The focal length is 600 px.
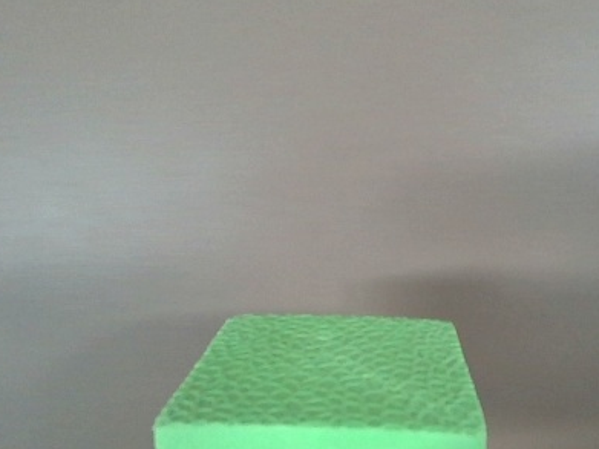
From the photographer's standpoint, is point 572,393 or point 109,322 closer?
point 572,393

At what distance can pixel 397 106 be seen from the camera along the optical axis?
9.65 inches

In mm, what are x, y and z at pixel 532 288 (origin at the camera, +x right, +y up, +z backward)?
(99, -27, -241)

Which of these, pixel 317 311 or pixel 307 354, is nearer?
pixel 307 354

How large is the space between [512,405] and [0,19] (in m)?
0.268

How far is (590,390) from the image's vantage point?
0.240 meters

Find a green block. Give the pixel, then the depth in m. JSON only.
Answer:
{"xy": [327, 423], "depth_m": 0.103}

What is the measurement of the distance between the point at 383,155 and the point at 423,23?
0.182 ft

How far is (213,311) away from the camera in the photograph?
0.850ft

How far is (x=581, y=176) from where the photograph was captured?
237mm

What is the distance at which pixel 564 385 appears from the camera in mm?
241

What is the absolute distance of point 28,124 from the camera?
0.870ft

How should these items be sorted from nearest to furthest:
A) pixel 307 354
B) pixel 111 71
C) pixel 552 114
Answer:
pixel 307 354
pixel 552 114
pixel 111 71

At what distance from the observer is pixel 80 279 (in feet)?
0.872

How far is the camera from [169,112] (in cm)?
25.7

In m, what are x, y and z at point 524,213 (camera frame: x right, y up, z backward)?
(0.094, 0.005, -0.240)

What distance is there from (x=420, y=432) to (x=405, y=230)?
0.153 metres

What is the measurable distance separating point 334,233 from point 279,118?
0.053 m
